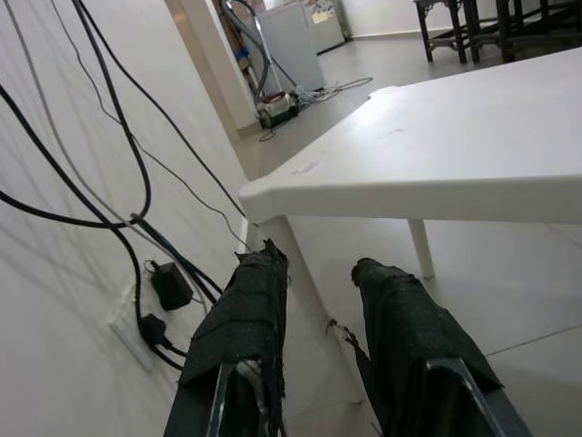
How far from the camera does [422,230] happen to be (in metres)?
0.829

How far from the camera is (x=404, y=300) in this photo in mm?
78

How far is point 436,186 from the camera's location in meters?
0.307

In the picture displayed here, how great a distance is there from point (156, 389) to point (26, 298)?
209mm

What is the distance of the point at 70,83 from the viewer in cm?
56.1

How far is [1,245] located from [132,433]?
0.758ft

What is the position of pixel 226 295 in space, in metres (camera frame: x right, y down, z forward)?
(-0.013, 0.016, 0.080)

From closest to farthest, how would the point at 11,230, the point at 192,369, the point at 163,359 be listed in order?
the point at 192,369 < the point at 11,230 < the point at 163,359

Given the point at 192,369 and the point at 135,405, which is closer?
the point at 192,369

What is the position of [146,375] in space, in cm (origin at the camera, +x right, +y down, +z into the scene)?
(-17.4, 19.0, 48.7)

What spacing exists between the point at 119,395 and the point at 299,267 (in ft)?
0.819

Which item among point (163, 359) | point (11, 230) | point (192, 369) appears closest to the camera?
point (192, 369)

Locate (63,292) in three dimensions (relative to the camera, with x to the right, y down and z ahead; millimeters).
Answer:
(-226, 74, 402)

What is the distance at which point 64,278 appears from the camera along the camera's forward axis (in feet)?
1.346

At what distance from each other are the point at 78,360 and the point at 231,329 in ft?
1.287

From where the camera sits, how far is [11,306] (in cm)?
33.3

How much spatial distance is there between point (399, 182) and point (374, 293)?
0.252m

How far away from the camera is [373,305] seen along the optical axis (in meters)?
0.090

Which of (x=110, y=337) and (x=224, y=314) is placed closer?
(x=224, y=314)

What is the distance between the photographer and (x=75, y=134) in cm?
52.5

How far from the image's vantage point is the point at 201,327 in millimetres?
73

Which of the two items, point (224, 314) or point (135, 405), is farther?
point (135, 405)

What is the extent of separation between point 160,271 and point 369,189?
1.158 ft
